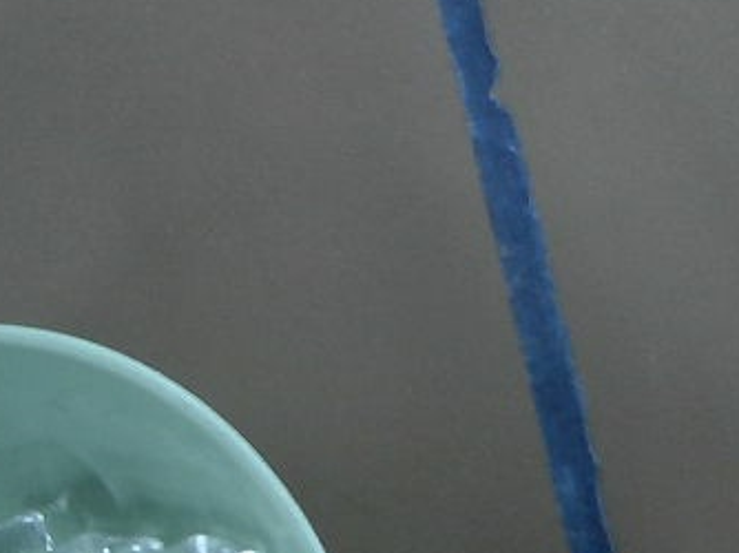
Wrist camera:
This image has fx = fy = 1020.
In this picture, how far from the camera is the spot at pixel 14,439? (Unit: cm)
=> About 19.7 cm.
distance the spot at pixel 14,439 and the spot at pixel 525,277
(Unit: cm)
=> About 10.8 cm.
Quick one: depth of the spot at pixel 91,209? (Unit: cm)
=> About 23.0 cm.
